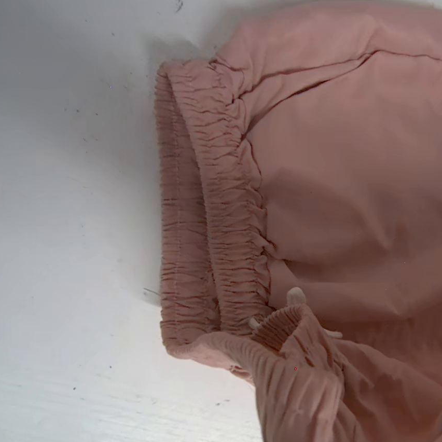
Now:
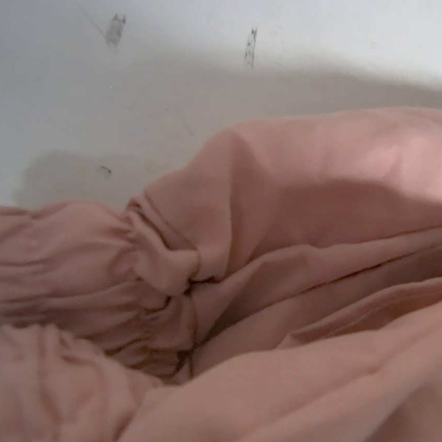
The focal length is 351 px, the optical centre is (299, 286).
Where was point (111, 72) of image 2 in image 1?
out of view
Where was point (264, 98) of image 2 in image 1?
out of view
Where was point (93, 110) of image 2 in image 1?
out of view
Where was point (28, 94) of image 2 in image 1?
out of view
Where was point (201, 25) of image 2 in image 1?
out of view
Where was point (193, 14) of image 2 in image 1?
out of view
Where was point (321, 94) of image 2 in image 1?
out of view
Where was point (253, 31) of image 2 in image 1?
out of view
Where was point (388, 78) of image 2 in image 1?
out of view
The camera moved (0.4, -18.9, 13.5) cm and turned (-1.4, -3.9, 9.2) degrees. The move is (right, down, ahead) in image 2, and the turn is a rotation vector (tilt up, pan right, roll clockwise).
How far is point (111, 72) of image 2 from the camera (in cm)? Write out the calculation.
Match in image 1: out of view, so can't triangulate
Estimated depth ≈ 9.6 cm
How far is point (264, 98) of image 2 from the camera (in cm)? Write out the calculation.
Match in image 1: out of view, so can't triangulate
Estimated depth ≈ 11.3 cm
